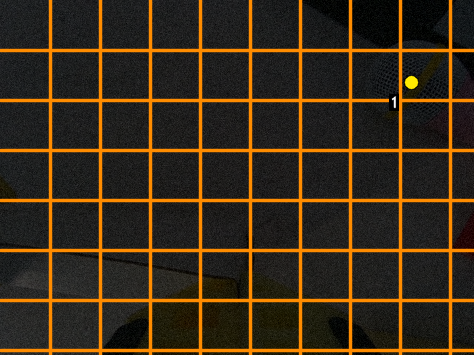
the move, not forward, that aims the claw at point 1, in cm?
right by 10.6 centimetres, then up by 4.8 centimetres

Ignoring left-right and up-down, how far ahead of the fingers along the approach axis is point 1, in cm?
11.5 centimetres

